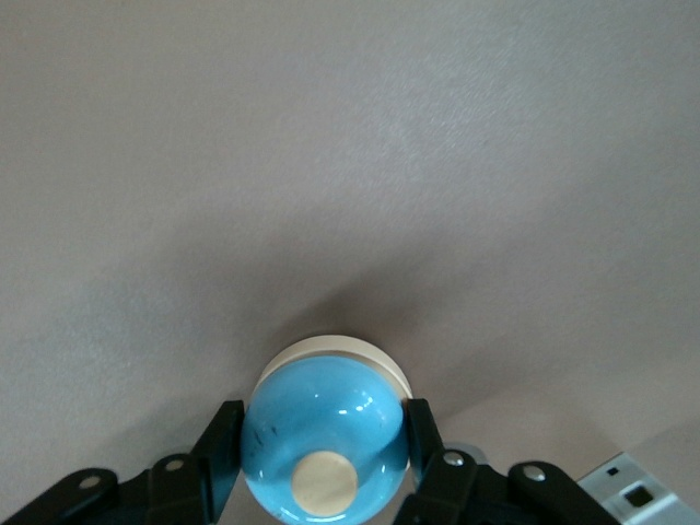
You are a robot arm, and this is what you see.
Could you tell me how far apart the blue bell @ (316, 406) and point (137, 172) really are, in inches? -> 4.2 inches
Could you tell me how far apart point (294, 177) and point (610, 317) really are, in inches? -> 5.2 inches
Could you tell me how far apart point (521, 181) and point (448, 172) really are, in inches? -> 1.1 inches
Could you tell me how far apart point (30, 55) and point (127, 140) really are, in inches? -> 1.8 inches
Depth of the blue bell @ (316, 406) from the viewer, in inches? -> 5.1 inches
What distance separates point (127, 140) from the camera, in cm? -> 15.5 centimetres
